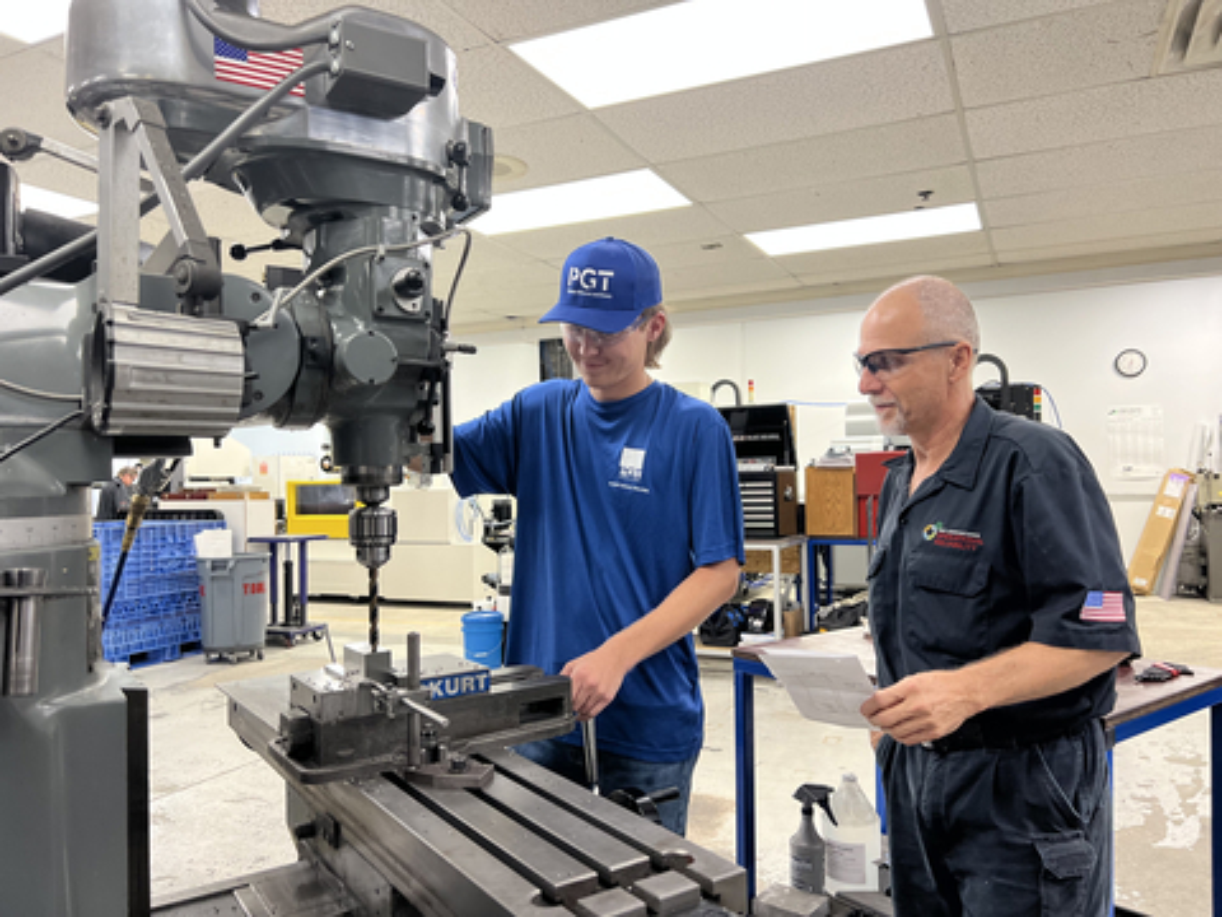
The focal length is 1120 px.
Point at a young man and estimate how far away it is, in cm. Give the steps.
Location: (612, 526)
Endpoints: (591, 245), (668, 826)
Apparent size = sqrt((668 - 591)**2 + (826 - 245)**2) = 586 px
Actual size ~ 97.6 cm
Distance = focal length * actual size / apparent size = 1120 * 97.6 / 586 = 186.5 cm
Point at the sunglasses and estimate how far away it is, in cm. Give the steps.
Location: (892, 357)
Endpoints: (856, 365), (958, 342)
Apparent size = sqrt((958 - 856)**2 + (365 - 342)**2) = 105 px
Actual size ~ 17.9 cm
Distance = focal length * actual size / apparent size = 1120 * 17.9 / 105 = 190.9 cm
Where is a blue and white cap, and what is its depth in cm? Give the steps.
Location: (607, 286)
Endpoints: (540, 319), (655, 263)
Apparent size = sqrt((655 - 540)**2 + (319 - 263)**2) = 128 px
Actual size ~ 21.3 cm
Distance = focal length * actual size / apparent size = 1120 * 21.3 / 128 = 186.4 cm
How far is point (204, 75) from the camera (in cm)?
133.8
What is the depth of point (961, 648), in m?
1.790
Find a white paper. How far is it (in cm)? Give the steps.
Location: (823, 683)
Endpoints: (762, 650), (871, 727)
Apparent size = sqrt((871 - 762)**2 + (727 - 650)**2) = 133 px
Actual size ~ 20.9 cm
Distance = focal length * actual size / apparent size = 1120 * 20.9 / 133 = 176.0 cm
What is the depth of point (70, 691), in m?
1.233
